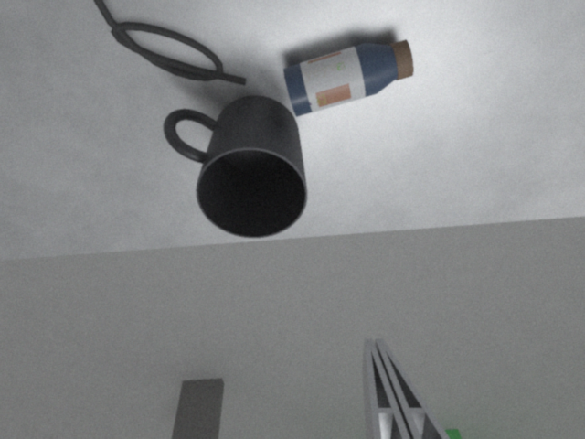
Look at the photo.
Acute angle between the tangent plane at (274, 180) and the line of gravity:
1 deg
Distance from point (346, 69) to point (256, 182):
145mm
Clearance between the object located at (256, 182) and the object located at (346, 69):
7mm
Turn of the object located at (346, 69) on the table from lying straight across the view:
16 deg
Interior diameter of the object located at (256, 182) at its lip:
86mm
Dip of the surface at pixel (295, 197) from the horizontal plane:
89 deg
